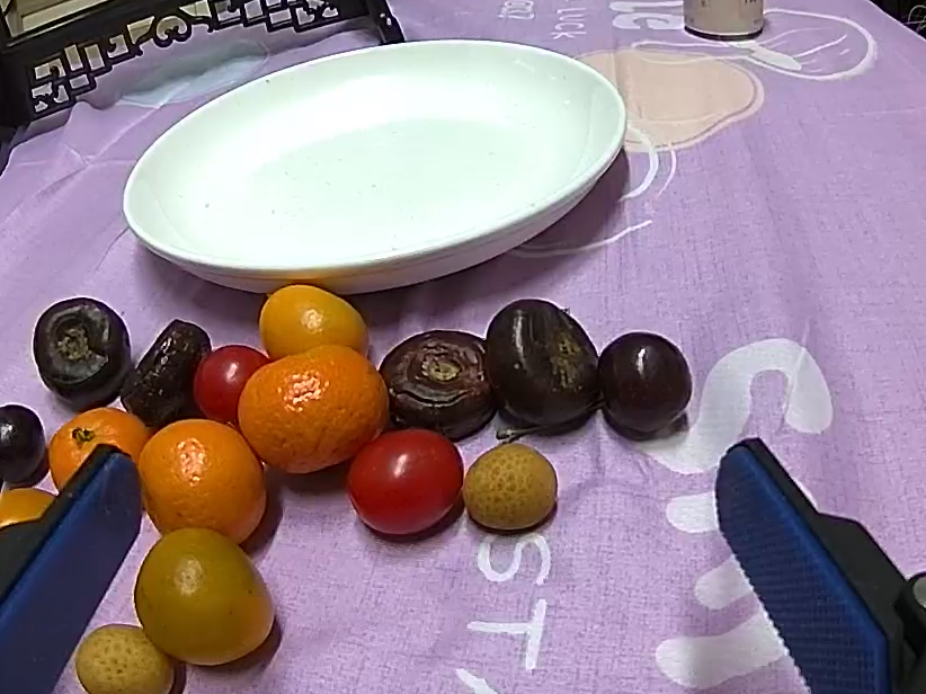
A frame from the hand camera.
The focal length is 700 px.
Question: Grasp planning: width of the biggest located at x=313, y=407? (in cm) Tell me briefly.
Answer: Looks like 4.5 centimetres.

